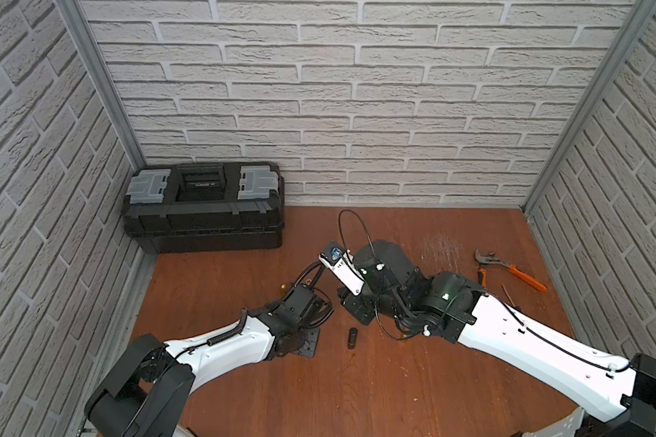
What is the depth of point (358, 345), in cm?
92.8
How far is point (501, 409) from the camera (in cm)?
84.8
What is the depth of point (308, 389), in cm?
87.0
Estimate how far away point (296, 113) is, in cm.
102.6
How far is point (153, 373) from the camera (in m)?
0.50
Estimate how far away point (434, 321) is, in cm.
48.7
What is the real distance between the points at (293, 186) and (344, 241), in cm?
64.4
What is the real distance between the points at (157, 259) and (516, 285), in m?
0.99
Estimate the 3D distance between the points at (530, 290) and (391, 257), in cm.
70.8
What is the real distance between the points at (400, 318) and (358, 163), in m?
0.70
